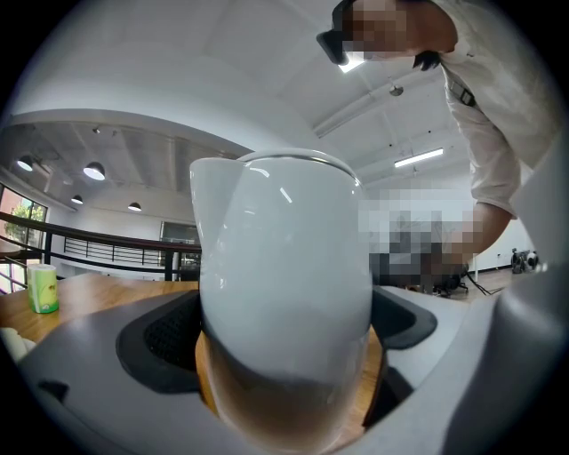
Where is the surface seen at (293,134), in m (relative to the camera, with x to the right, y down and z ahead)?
(0.129, -1.702, 2.182)

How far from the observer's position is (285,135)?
2.04 metres

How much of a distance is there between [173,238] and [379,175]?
865.0 cm

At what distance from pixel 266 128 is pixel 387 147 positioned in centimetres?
320.8

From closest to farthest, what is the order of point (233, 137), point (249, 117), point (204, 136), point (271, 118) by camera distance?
point (204, 136) → point (233, 137) → point (249, 117) → point (271, 118)

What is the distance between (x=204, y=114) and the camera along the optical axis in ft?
3.79

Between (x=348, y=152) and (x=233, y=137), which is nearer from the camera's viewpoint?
(x=233, y=137)

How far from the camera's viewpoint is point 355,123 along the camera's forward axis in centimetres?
236.4

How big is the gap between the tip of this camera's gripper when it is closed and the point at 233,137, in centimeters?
182.6

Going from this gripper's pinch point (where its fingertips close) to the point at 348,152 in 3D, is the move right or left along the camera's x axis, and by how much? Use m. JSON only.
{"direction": "right", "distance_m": 1.681}

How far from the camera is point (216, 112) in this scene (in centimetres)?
125.6

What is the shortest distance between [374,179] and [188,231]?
8.09m

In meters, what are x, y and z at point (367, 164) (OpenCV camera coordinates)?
(2.368, -1.826, 3.384)

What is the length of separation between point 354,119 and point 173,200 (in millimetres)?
7113

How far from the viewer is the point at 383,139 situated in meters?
2.59

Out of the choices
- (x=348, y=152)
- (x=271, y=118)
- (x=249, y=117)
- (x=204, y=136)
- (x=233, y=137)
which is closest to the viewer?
(x=204, y=136)

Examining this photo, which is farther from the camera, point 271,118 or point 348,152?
point 348,152

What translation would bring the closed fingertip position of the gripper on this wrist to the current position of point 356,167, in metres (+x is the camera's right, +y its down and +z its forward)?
(2.094, -1.841, 3.458)

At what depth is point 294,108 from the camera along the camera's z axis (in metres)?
2.21

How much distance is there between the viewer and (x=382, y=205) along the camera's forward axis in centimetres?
388.8

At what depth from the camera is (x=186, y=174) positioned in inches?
162.49

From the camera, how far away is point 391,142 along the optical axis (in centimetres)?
259.2

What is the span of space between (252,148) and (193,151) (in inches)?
121.08

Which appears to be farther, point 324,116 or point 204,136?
point 324,116

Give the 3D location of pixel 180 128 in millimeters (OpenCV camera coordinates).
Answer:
(-1150, -1065, 1019)

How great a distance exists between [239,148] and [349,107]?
2272 mm
